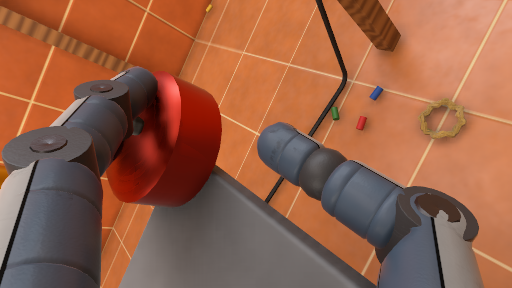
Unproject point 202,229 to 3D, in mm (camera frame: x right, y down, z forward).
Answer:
(-20, 33, 119)

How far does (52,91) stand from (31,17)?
1.017 ft

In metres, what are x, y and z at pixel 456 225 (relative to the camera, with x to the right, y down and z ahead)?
(0.049, 0.020, 0.077)

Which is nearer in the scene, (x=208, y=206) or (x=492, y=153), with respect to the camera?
(x=208, y=206)

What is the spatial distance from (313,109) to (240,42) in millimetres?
584

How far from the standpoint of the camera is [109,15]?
4.715 ft

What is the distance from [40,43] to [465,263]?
1633 millimetres

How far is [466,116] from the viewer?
78.3 cm

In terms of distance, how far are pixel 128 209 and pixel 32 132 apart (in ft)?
6.17

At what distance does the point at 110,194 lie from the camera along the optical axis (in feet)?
5.78

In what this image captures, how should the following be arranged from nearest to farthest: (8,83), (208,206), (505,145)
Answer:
(208,206) < (505,145) < (8,83)

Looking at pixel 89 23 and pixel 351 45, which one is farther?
pixel 89 23

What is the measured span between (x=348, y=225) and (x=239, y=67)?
139.2 centimetres

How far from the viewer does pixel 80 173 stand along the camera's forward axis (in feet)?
0.22

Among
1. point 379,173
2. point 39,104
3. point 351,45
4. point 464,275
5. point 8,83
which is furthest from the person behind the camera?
point 39,104

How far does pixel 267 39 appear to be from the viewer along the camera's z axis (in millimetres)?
1349

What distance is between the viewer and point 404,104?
2.929 ft

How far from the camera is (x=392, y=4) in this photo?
0.99m

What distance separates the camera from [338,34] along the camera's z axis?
1106mm

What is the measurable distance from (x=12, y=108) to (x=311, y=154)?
163.2cm

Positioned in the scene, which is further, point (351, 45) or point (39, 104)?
point (39, 104)

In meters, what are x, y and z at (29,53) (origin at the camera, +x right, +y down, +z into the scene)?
(-0.947, -0.378, 1.303)

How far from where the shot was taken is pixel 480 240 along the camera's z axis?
0.71 meters
